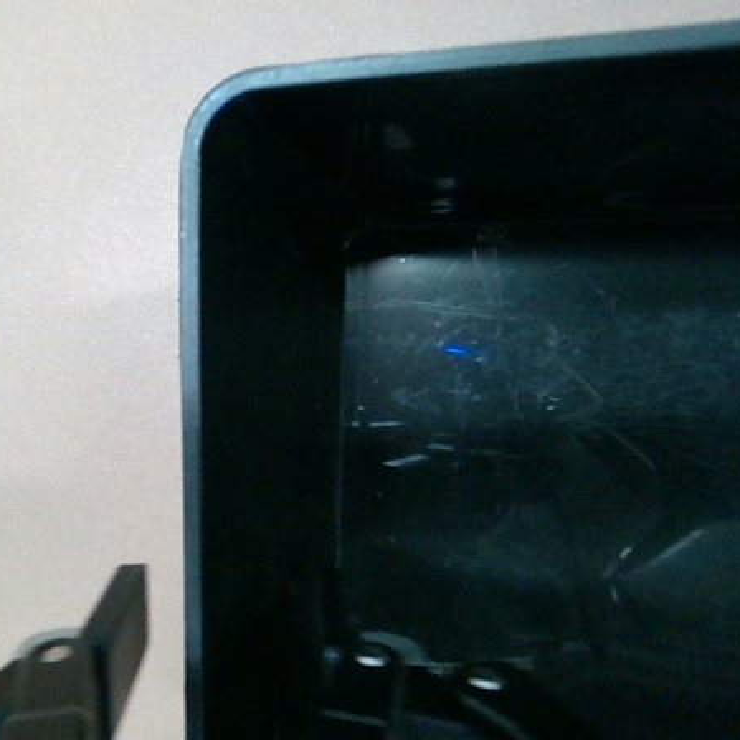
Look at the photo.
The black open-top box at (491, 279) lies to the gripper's right.
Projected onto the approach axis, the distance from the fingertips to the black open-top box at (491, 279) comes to 4.0cm.
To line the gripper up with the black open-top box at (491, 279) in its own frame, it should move 7.7cm to the right and 8.4cm up.
